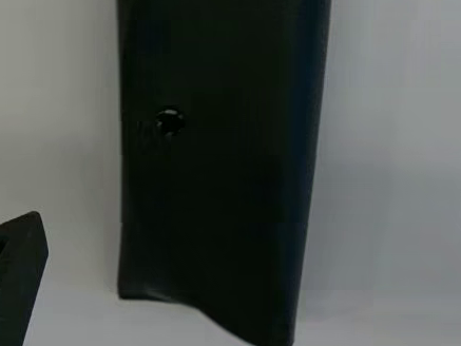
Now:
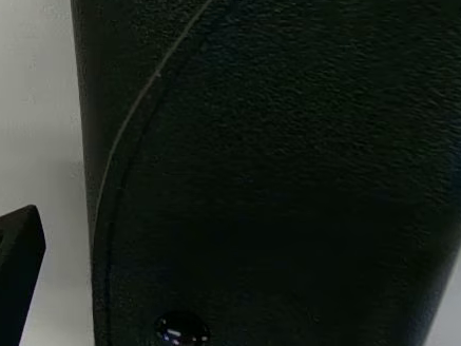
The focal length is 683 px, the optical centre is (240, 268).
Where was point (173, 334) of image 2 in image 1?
[150, 149]
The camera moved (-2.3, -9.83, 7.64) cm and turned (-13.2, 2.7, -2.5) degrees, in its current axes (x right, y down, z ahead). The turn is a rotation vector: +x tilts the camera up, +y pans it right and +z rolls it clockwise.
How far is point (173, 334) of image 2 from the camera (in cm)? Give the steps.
In image 1: (150, 149)
Lens distortion: small
With the camera's turn undone = (150, 149) rotated by (13.2, -2.7, 2.5) degrees = (119, -30)
Shift in y = -30 − 334 = -364 px
Pixels from centre = -30 − 268 = -298 px
Depth = (focal length × move down − pixels from centre × move ahead) ÷ shift = (683 × (-9.83) − (-298) × 7.64) ÷ (-364) = (-6713.89 − (-2276.72)) ÷ (-364) = -4437.17 ÷ (-364) = 12.2 cm
